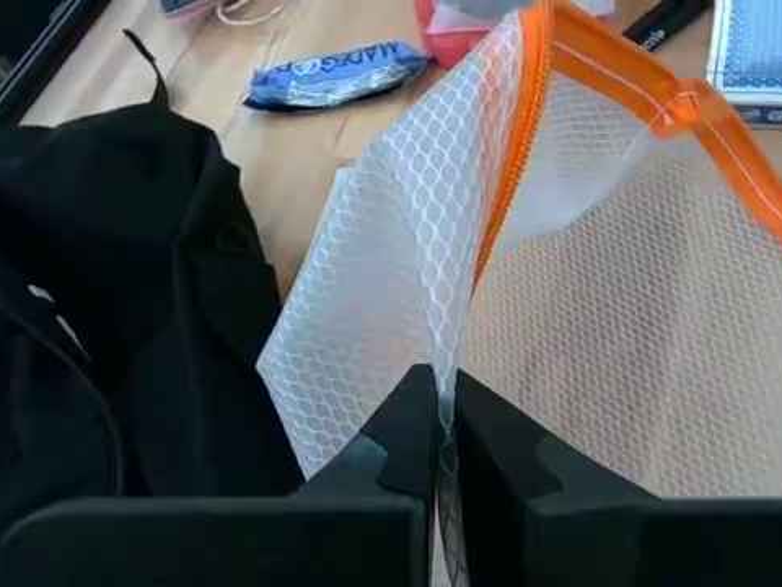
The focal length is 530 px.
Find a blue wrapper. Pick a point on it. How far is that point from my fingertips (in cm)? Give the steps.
Where the fingertips would meet: at (440, 390), depth ≈ 11.0 cm
Blue wrapper: at (320, 82), depth ≈ 35.7 cm
Forward = object depth - fingertip depth = 35.7 - 11.0 = 24.7 cm
Right of the fingertips ≈ -5.9 cm
Down from the fingertips ≈ -16.6 cm
Distance = √(forward² + right² + down²) = √(24.7² + (-5.9)² + (-16.6)²) = 30.3 cm
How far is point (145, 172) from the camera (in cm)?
27.4
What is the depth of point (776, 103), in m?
0.246
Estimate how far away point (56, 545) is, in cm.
3.5
